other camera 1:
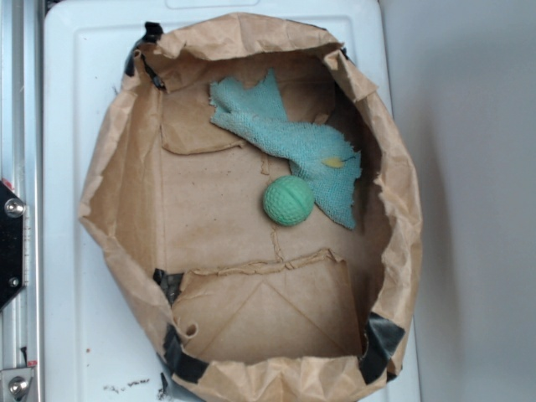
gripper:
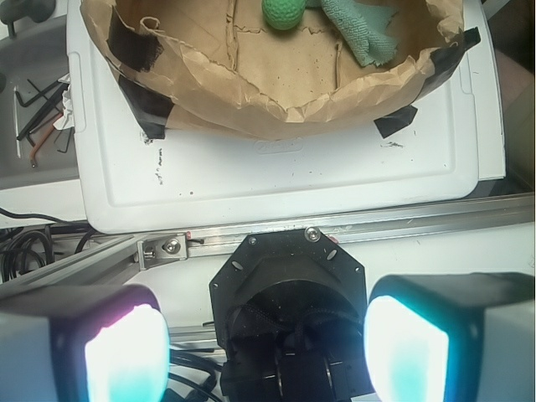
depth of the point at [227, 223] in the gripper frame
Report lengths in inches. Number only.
10

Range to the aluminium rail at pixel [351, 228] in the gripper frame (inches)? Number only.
10

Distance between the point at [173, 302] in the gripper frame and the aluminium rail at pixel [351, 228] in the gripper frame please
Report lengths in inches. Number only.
7

